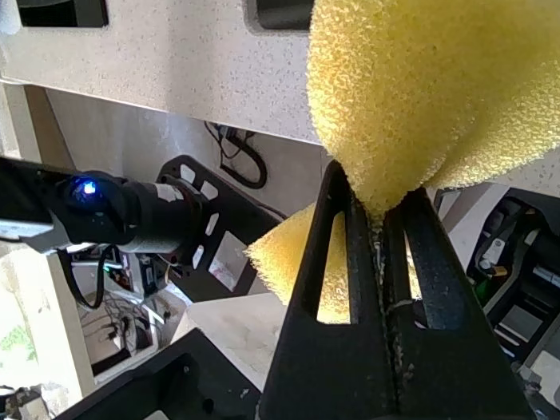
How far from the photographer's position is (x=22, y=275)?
147.0 cm

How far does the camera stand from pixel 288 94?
48.3cm

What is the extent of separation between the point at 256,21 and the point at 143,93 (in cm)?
24.5

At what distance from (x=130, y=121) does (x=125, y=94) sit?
6.401ft

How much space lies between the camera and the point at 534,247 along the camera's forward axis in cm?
101.1

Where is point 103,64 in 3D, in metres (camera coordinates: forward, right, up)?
(0.736, -0.247, 0.207)

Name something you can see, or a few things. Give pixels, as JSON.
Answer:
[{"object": "foam", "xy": [446, 55]}]

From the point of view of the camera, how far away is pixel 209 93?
575 millimetres

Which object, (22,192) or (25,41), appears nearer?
(22,192)

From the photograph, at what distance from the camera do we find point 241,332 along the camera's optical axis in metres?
0.341

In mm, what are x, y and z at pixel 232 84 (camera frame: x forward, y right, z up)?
(541, -49, 134)

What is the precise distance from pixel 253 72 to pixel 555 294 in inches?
30.90

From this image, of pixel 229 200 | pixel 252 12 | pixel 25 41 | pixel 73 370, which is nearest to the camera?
pixel 252 12

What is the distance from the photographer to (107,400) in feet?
0.960

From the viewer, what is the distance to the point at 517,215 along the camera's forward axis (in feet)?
3.364

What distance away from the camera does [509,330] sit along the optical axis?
37.57 inches
